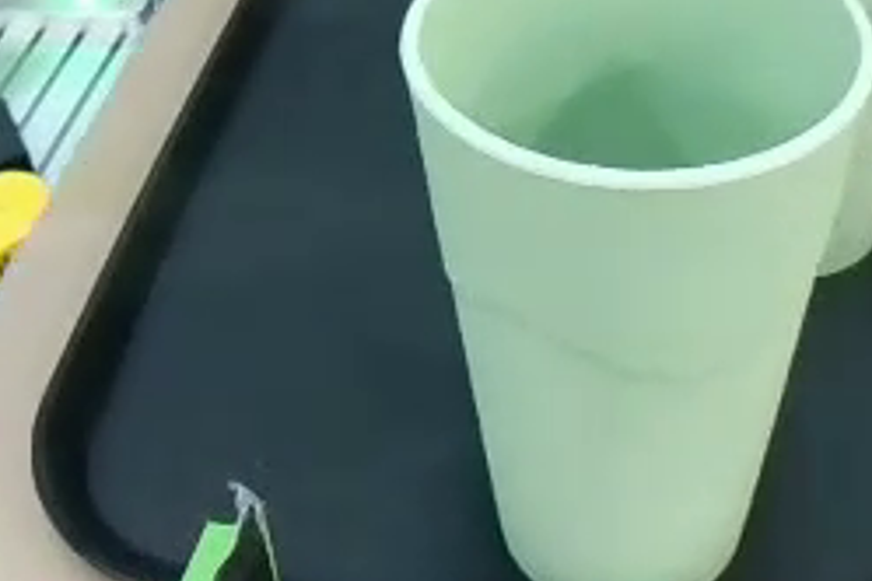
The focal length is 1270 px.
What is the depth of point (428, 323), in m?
0.382
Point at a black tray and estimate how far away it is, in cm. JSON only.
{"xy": [267, 341], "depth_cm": 37.7}
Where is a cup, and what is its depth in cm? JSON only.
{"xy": [642, 85], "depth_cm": 28.2}
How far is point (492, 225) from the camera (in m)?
0.217
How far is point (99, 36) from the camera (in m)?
0.748
